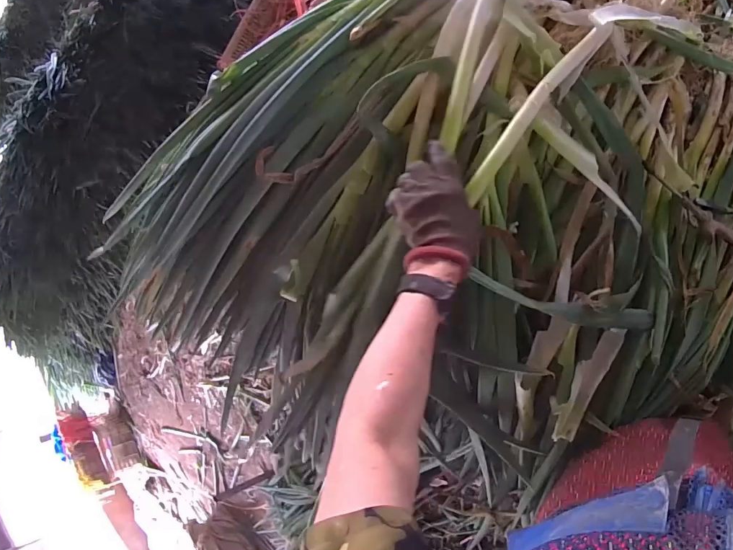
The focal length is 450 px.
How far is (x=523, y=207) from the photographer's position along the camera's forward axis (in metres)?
0.58

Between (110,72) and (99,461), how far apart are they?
205.0cm

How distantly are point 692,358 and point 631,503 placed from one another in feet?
1.55

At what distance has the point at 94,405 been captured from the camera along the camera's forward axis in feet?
9.21

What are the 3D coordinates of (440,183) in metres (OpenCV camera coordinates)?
(0.082, -0.103, 0.491)

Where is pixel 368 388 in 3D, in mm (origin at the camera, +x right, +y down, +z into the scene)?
(0, 97, 374)

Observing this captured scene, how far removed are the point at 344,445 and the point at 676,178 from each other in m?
0.63

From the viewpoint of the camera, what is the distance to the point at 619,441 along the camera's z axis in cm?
56.3

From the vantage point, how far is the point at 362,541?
231 millimetres

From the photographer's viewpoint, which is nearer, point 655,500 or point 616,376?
point 655,500

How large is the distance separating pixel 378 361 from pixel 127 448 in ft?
8.91

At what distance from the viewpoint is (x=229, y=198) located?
644 millimetres

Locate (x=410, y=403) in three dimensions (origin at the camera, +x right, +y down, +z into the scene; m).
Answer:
(0.035, 0.113, 0.380)

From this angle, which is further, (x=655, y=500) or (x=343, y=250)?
(x=343, y=250)

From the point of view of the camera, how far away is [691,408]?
674mm

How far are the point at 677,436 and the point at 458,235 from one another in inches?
13.98

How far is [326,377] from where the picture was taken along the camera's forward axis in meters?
0.64

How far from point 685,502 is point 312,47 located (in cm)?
72.5

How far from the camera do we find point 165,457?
2.25 metres

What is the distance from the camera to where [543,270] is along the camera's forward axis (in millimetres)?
596
